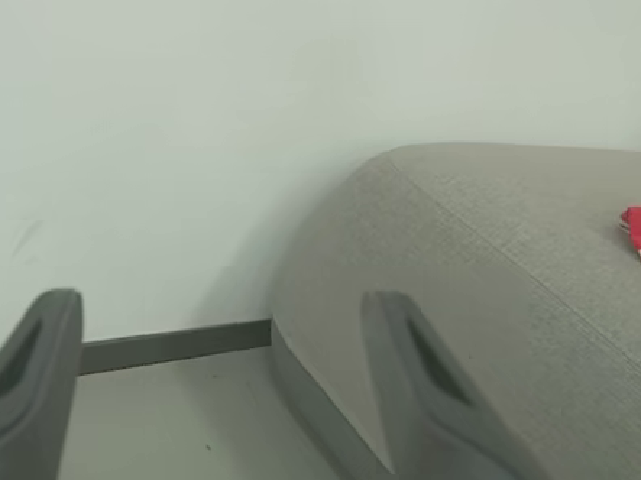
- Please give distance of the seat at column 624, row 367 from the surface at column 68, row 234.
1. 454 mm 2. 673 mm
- 1
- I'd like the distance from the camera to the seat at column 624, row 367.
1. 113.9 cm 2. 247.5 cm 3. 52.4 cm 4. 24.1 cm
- 3
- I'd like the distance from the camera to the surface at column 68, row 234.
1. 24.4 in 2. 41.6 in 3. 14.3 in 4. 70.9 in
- 1
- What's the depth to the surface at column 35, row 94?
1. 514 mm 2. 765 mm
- 1
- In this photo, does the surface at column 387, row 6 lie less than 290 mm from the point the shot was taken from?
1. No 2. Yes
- 1
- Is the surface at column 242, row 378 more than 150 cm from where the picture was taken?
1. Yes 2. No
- 2
